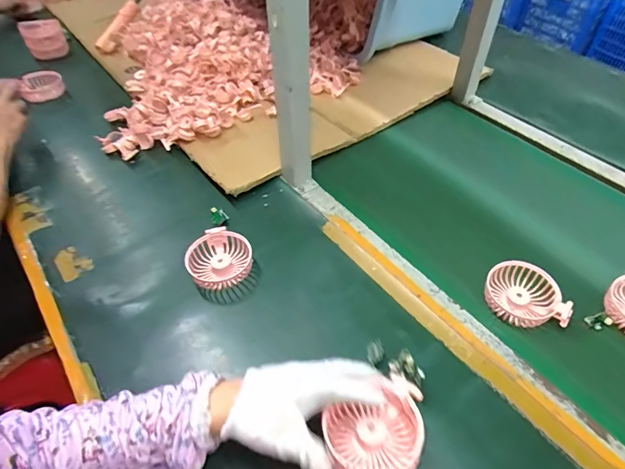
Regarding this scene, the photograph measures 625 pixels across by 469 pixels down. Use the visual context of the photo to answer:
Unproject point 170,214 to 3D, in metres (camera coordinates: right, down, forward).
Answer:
(-0.229, -0.032, 0.669)

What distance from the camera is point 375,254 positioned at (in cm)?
60.3

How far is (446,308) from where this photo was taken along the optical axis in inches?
21.07

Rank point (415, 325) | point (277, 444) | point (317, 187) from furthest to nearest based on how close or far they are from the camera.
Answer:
point (317, 187), point (415, 325), point (277, 444)

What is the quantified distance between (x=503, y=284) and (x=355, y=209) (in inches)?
11.47

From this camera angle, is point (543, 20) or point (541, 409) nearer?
point (541, 409)

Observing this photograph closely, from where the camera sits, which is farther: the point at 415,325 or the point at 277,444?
the point at 415,325

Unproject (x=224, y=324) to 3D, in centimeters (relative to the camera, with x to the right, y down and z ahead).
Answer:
(-11.6, 11.9, 54.2)

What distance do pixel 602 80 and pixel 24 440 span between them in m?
1.203

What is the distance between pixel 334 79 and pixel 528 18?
2.046 meters

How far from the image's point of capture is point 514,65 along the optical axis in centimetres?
99.9

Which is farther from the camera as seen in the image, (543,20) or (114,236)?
(543,20)

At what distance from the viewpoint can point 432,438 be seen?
435 millimetres

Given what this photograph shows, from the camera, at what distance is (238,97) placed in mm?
834

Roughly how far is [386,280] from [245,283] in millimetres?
199

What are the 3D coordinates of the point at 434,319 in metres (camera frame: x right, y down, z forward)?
(0.159, 0.110, 0.526)

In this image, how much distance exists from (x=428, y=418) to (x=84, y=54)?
0.955 metres

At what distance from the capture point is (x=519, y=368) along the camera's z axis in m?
0.478

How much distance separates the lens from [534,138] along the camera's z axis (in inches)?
31.21

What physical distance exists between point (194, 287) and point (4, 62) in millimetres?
697

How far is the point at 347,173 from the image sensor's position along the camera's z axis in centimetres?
75.3

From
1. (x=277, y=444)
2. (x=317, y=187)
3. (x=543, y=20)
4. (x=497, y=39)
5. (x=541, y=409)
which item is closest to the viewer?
(x=277, y=444)

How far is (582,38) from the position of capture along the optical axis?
219.2cm
